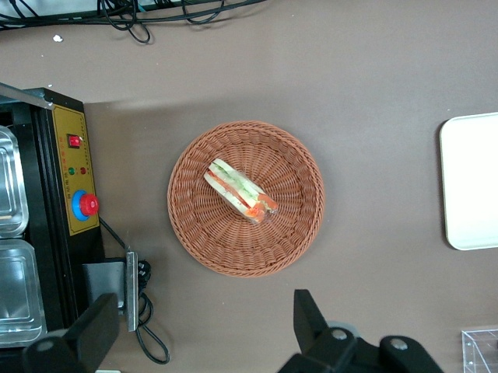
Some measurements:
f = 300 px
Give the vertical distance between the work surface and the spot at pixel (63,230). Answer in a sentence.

Its height is 12.6 centimeters.

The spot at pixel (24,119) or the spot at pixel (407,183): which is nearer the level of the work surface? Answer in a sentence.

It's the spot at pixel (407,183).

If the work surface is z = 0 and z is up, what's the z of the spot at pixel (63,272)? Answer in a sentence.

Its height is 12.7 centimeters.

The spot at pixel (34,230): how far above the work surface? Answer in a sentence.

It's 13.8 centimeters up.

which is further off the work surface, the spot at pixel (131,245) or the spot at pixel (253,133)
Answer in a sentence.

The spot at pixel (253,133) is higher.

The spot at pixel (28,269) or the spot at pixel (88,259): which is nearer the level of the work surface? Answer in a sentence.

The spot at pixel (88,259) is lower.

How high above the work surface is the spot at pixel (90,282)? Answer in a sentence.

It's 7.4 centimeters up.

